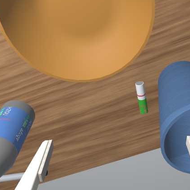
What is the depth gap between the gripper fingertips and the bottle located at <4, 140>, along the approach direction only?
~4.6 in
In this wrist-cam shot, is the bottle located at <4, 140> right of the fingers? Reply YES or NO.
NO
